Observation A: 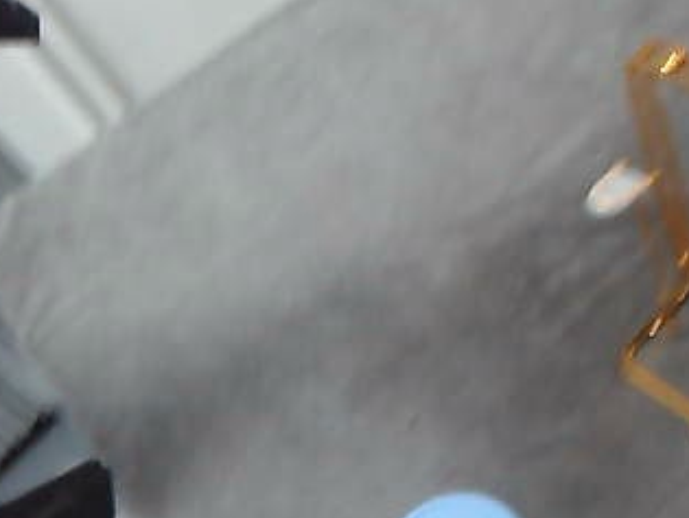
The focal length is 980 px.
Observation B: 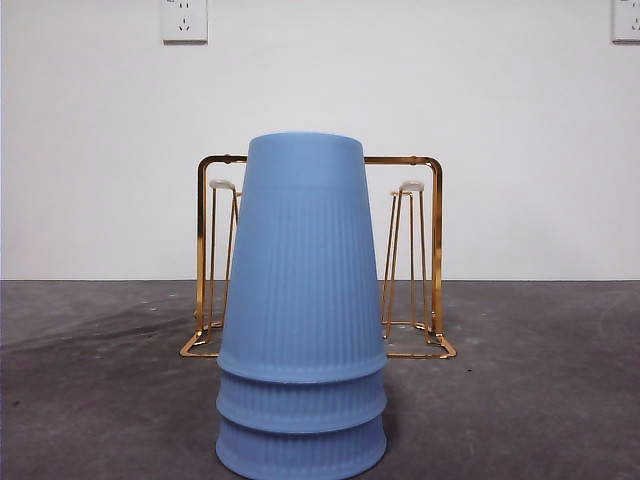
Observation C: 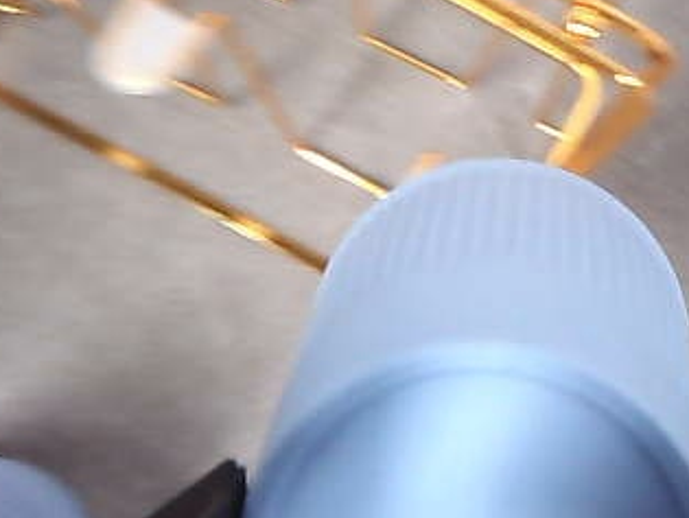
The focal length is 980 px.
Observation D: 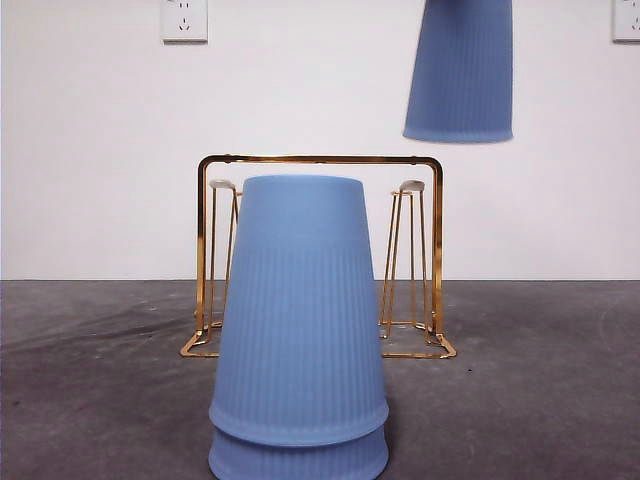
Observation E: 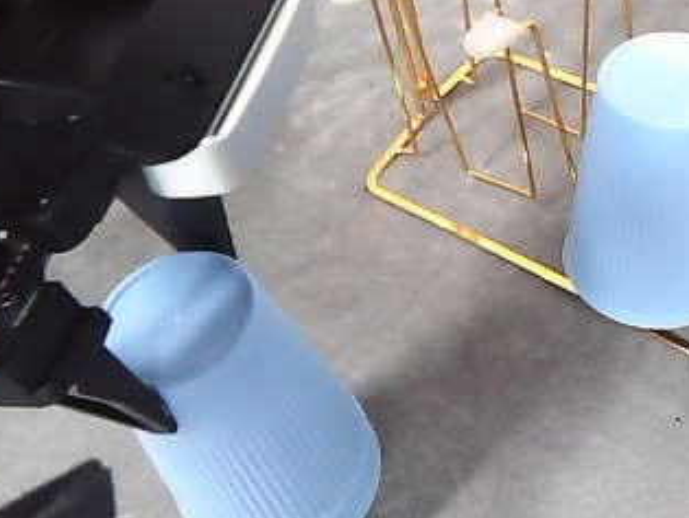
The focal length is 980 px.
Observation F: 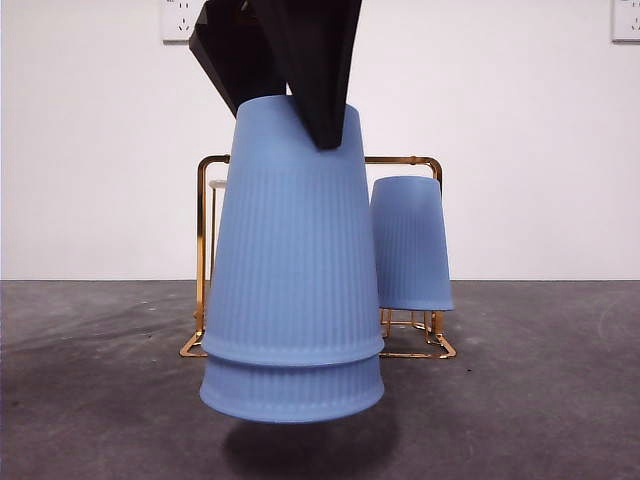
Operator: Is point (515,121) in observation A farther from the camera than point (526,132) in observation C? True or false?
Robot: True
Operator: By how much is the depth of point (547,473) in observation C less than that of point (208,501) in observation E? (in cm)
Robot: 27.7cm
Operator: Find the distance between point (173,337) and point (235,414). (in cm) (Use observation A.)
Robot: About 9.6cm
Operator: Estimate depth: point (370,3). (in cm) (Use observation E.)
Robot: About 66.8cm
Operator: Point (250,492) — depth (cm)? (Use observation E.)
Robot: About 38.5cm
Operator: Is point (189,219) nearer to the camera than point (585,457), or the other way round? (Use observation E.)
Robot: Point (189,219)
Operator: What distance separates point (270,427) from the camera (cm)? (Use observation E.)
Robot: About 36.5cm
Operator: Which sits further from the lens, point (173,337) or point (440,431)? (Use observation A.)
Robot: Point (173,337)
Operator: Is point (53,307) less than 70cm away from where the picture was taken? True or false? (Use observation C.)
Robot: True
